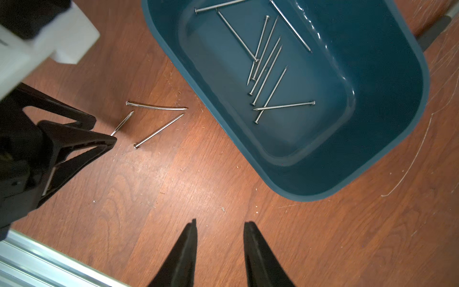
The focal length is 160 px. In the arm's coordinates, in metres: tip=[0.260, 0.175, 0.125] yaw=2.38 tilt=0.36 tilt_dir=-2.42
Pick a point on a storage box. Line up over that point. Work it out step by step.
Storage box: at (397, 82)
Going straight down, the gripper lands at: (222, 175)
Error right in the image ≈ 0.159 m
Error up in the image ≈ 0.097 m
Image right, in the arm's axes = (cos(yaw), sin(yaw)) = (cos(2.38), sin(2.38)) = (-0.724, 0.690)
Image up, in the arm's axes = (-sin(yaw), cos(yaw)) = (-0.690, -0.724)
Move = error right · image right + error up · image up = 0.159 · (-0.724, 0.690) + 0.097 · (-0.690, -0.724) = (-0.182, 0.039) m
Goal = tip + move = (0.260, 0.175) + (-0.182, 0.039) = (0.078, 0.214) m
Distance to move = √((-0.182)² + 0.039²) = 0.186 m
Lined up to begin with (within 0.02 m)? 0.186 ≥ 0.02, so no
